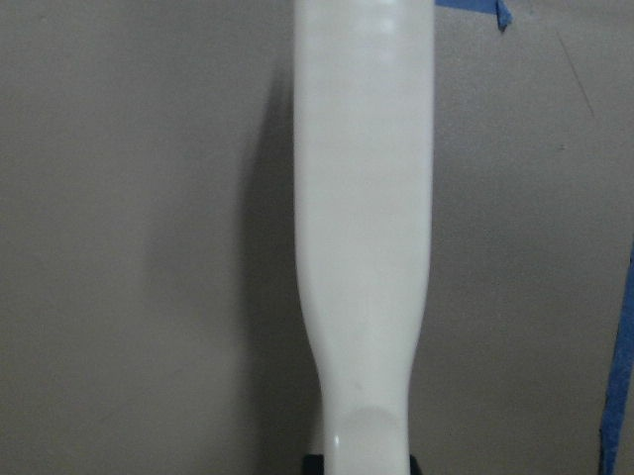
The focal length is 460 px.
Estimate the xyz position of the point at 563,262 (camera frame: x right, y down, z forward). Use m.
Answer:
(0.118, 0.013, 0.221)

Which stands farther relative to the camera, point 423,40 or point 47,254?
point 47,254

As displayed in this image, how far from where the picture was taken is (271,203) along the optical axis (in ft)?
0.744

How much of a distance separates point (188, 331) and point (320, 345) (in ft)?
0.410

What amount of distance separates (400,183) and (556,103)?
0.150m

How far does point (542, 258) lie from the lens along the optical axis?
221 mm

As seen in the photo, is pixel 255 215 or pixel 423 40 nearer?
pixel 423 40

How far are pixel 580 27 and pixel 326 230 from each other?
0.192m

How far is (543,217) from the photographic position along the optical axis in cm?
22.2

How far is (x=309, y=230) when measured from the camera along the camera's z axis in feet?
0.395

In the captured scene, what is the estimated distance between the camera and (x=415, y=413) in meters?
0.221

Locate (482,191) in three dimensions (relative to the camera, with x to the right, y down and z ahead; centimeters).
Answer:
(8.0, -2.2, 22.3)

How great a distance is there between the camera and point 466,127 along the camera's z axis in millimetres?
224

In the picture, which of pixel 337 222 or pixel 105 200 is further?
pixel 105 200

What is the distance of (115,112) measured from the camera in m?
0.231

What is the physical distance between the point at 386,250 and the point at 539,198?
13.9 centimetres

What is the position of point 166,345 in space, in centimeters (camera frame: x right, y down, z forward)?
(-7.5, 5.5, 22.7)

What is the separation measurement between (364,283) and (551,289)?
144 millimetres

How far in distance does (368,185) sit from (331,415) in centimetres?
6.1

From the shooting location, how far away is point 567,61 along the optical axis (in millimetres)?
223

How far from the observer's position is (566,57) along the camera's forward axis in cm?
22.3
